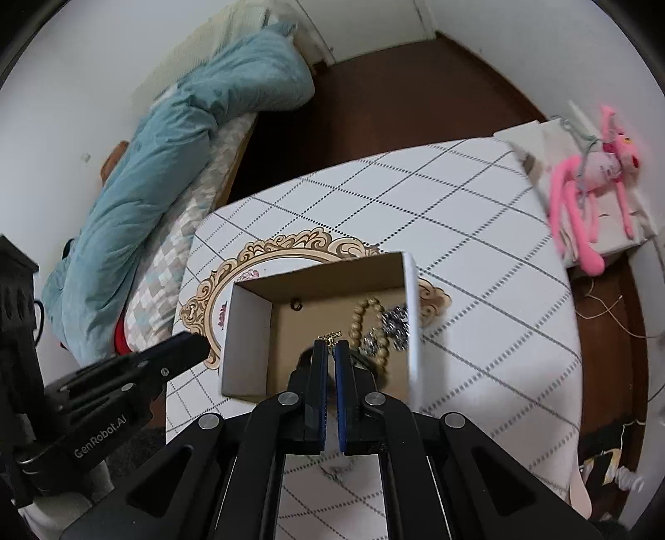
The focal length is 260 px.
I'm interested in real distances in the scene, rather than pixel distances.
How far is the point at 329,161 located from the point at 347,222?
0.844 m

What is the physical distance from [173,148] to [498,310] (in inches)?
25.24

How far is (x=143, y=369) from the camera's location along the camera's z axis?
0.102m

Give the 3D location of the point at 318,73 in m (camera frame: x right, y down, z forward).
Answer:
(-0.094, -1.619, 1.500)

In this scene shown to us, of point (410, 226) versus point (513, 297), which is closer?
point (513, 297)

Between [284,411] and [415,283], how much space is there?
0.143 meters

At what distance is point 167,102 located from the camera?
455 mm

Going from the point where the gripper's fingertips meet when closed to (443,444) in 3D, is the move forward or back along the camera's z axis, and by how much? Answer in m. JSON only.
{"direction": "back", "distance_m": 0.075}

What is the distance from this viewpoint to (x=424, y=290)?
239 millimetres

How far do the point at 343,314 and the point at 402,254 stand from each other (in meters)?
0.104

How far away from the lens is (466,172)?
0.851 feet

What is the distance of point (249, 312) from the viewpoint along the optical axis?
26.9 centimetres

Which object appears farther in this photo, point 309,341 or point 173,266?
point 173,266

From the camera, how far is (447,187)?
0.265m

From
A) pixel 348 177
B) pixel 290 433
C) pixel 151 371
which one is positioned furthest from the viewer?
pixel 348 177

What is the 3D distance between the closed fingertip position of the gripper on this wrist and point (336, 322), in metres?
0.137

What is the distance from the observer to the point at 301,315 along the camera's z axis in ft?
0.939

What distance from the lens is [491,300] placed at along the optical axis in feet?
0.678

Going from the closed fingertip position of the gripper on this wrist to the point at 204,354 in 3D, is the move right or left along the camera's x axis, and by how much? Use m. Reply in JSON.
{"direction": "left", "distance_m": 0.082}

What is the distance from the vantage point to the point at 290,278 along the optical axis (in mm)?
240

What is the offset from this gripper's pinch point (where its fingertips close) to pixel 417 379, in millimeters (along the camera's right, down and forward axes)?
(55, 26, 23)

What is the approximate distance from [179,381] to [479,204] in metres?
0.491

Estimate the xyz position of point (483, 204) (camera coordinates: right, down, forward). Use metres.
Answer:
(0.169, -0.086, 0.238)

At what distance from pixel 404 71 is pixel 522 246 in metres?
1.518

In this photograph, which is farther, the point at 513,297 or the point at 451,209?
the point at 451,209

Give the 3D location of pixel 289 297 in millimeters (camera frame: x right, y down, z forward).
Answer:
(-46, 17, 285)

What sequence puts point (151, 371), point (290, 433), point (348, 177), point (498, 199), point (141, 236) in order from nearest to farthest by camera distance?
point (290, 433) < point (151, 371) < point (498, 199) < point (348, 177) < point (141, 236)
